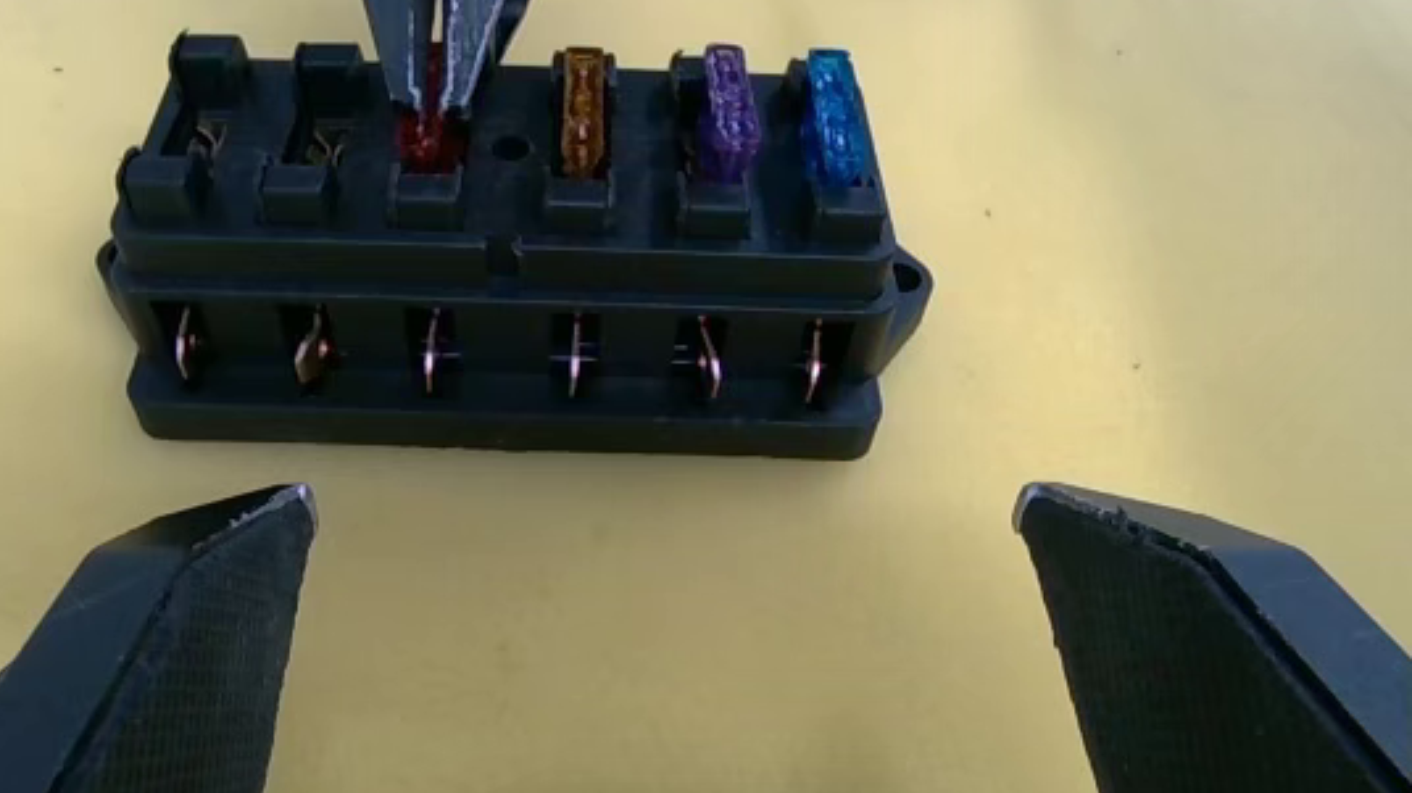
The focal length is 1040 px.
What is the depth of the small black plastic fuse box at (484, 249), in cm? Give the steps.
Actual span: about 10.2 cm
Opposite edges: (113, 234), (923, 268)
Span in the image = sqrt((923 - 113)^2 + (268 - 234)^2) = 811 px
Depth = focal length * actual span / span in the image = 1040 * 10.2 / 811 = 13.1 cm
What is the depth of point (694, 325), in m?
0.127
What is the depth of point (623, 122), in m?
0.132
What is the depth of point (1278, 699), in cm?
6.4
